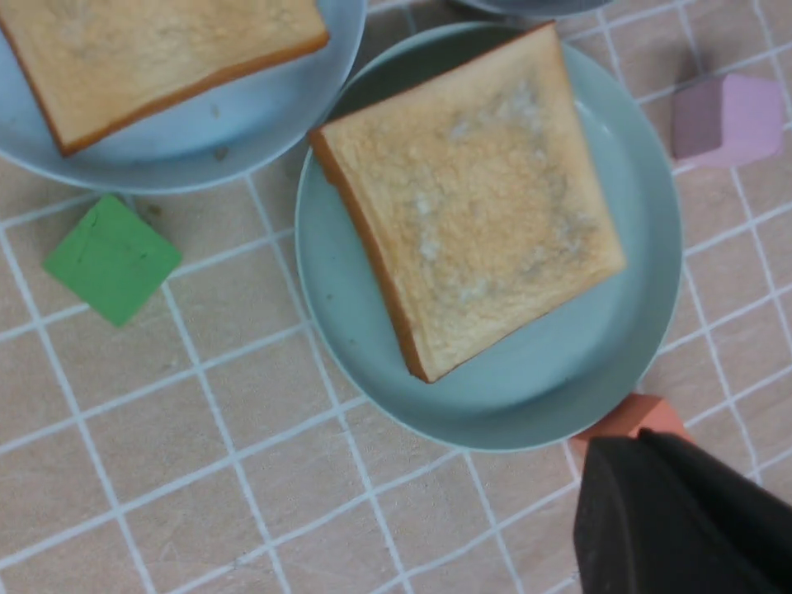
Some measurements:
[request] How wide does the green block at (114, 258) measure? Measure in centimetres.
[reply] Maybe 3.6 centimetres.
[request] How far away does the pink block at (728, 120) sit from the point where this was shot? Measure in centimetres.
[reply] I'd estimate 35.0 centimetres.
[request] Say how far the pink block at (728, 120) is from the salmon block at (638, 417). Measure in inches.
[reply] Best guess: 5.8 inches.
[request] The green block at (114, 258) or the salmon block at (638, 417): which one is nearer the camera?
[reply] The green block is closest.
